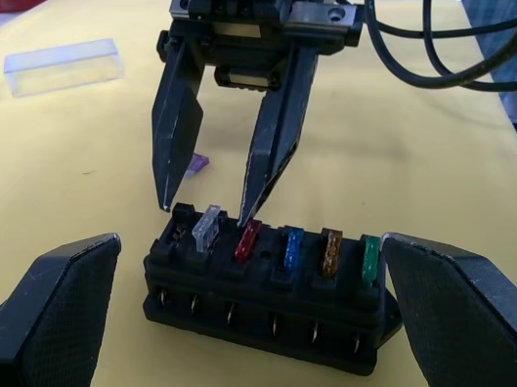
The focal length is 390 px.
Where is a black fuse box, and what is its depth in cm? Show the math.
Pixel: (303, 315)
Edges: (258, 348), (289, 227)
Size in the image = sqrt((289 - 258)^2 + (348 - 227)^2) = 125 px
True size: about 4.9 cm
Distance from the camera = focal length * true size / size in the image = 390 * 4.9 / 125 = 15.3 cm
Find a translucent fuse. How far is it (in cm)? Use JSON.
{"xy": [205, 231], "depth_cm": 15.4}
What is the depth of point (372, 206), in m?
0.212
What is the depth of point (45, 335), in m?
0.064
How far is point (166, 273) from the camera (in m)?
0.154
